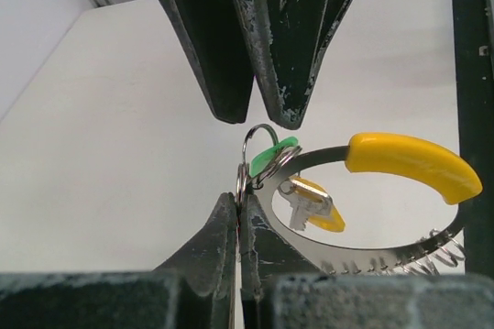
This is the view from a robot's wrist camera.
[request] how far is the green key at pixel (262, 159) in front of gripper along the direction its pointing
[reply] 16 millimeters or so.
